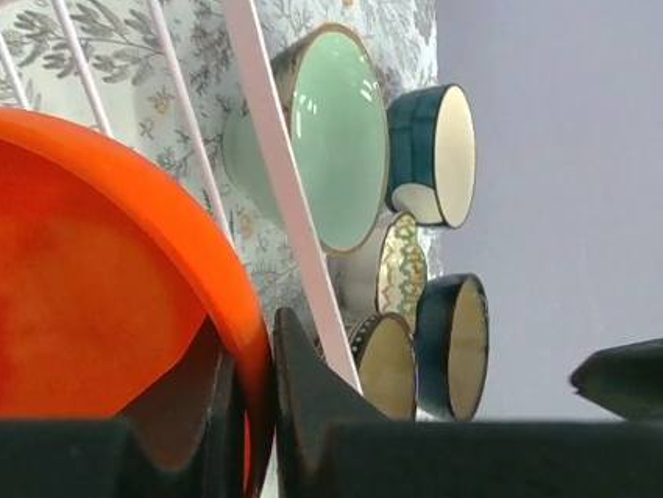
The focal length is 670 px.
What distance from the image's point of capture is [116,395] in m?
0.158

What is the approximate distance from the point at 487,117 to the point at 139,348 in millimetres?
634

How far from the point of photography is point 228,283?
0.116 metres

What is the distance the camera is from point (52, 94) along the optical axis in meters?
0.258

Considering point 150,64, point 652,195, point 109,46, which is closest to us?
point 109,46

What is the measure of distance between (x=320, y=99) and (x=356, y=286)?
148 mm

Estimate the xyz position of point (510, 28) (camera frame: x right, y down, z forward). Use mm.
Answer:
(184, -228, 706)

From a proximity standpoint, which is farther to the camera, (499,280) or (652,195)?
(499,280)

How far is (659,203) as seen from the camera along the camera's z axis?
67.7 cm

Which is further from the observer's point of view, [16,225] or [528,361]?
[528,361]

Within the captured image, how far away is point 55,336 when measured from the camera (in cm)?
15.9

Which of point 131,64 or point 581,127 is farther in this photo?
point 581,127

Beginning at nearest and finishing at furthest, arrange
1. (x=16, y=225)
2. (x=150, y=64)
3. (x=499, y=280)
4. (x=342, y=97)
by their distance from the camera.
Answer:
(x=16, y=225) → (x=150, y=64) → (x=342, y=97) → (x=499, y=280)

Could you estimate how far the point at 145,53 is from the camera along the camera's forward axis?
0.306m

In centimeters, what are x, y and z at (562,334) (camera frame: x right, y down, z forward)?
(24.2, 9.0, 73.7)

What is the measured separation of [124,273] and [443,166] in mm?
387

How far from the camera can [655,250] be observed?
2.248 feet

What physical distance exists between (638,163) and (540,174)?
0.091 meters

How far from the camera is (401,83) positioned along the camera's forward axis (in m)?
0.607

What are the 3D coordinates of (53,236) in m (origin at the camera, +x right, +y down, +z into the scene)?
(-0.065, -0.003, 0.152)

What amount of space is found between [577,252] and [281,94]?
0.497 metres

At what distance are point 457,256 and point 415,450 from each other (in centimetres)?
74.9

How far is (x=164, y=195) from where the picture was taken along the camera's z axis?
0.116m
